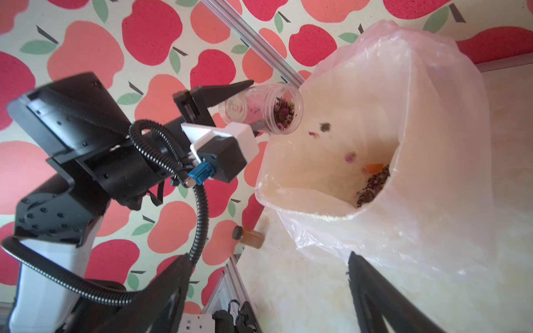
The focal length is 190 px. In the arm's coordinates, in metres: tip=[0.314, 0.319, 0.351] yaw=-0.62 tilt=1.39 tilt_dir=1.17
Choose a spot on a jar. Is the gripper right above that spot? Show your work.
Jar: at (267, 106)
Going straight down, the gripper lands: below the picture
Gap right in the picture ≈ 0.009 m
Gap up in the picture ≈ 0.132 m
Picture right, in the arm's axes = (cos(yaw), sin(yaw)) = (cos(-0.62), sin(-0.62)) = (0.814, -0.581)
Picture up, in the arm's axes = (-sin(yaw), cos(yaw)) = (0.581, 0.814)
Move = gap right · picture right + gap up · picture up = 0.009 · (0.814, -0.581) + 0.132 · (0.581, 0.814) = (0.084, 0.102) m
Target = tip + move = (0.314, 0.319) + (0.084, 0.102) = (0.398, 0.421) m
Distance to move = √(0.084² + 0.102²) = 0.132 m
Lined up (within 0.02 m)? 0.132 ≥ 0.02, so no
